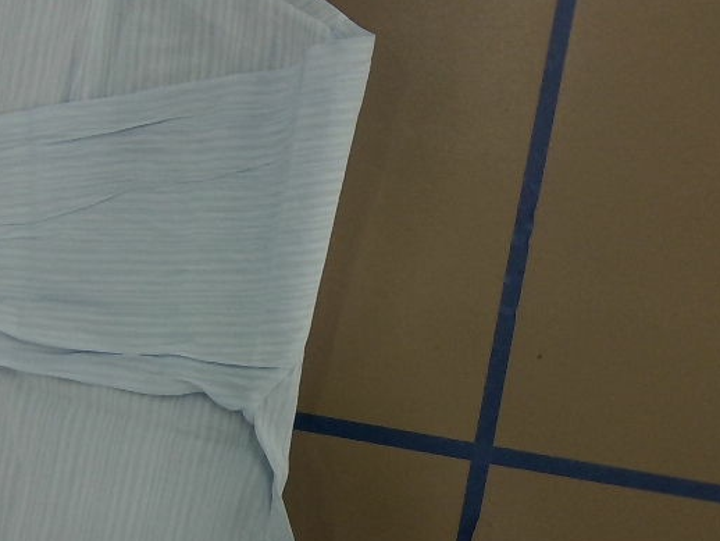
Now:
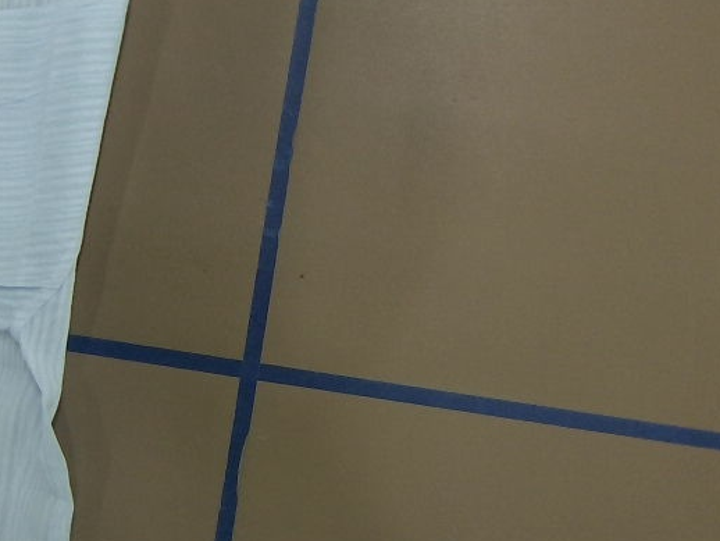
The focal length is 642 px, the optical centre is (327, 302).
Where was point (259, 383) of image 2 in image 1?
[491, 466]
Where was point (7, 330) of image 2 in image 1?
[240, 410]
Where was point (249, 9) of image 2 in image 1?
[490, 77]
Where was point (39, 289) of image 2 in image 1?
[275, 370]
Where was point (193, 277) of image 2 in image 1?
[425, 356]
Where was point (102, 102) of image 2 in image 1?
[342, 175]
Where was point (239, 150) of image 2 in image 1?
[476, 225]
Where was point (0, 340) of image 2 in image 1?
[226, 418]
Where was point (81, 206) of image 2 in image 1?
[316, 282]
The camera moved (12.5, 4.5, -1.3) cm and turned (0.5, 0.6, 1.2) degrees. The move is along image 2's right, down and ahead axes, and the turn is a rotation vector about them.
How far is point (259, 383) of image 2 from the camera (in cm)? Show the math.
Match in image 1: (491, 466)
Lens distortion: small
Without the rotation = (491, 466) rotated by (-0.5, -0.6, -1.2) degrees = (488, 468)
Parallax in x = 488 - 259 = 229 px
Pixels from centre = 488 - 327 = 161 px
Depth = (focal length · move right - pixels from centre · move ahead) / parallax = (642 · 12.5 - 161 · (-1.3)) / 229 = (8025 - (-209.3)) / 229 = 8234.3 / 229 = 36.0 cm
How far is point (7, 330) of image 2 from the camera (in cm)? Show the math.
Match in image 1: (240, 410)
Lens distortion: small
Without the rotation = (240, 410) rotated by (-0.5, -0.6, -1.2) degrees = (235, 418)
Parallax in x = 235 - 7 = 228 px
Pixels from centre = 235 - 327 = -92 px
Depth = (focal length · move right - pixels from centre · move ahead) / parallax = (642 · 12.5 - (-92) · (-1.3)) / 228 = (8025 - 119.6) / 228 = 7905.4 / 228 = 34.7 cm
